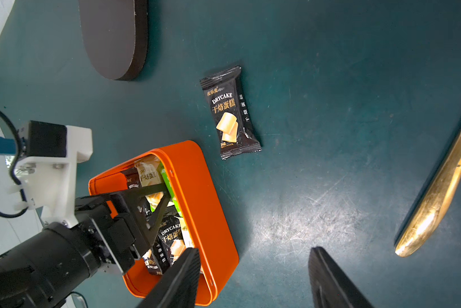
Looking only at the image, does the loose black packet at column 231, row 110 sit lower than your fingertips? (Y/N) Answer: N.
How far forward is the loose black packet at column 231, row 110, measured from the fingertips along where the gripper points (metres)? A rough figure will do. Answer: 0.14 m in the pointing direction.
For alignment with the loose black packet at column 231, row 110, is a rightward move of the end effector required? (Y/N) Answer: N
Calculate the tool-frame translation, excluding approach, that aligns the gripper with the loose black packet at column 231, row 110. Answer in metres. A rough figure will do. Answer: Move 0.02 m left and 0.03 m up.
